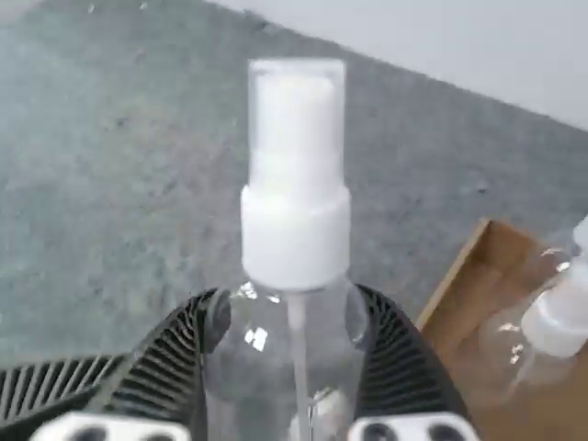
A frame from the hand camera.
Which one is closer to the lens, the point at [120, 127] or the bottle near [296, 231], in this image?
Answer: It looks like the bottle near [296, 231] is nearer.
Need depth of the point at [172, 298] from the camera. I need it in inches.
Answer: Maybe 13.9 inches.
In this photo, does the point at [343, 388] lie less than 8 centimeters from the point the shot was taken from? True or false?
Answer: False
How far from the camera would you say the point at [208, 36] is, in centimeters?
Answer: Roughly 59.3 centimeters from the viewpoint.
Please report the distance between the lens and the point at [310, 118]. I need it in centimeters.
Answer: 8.9 centimeters or so.
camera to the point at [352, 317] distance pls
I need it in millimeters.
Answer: It's roughly 109 millimeters from the lens.
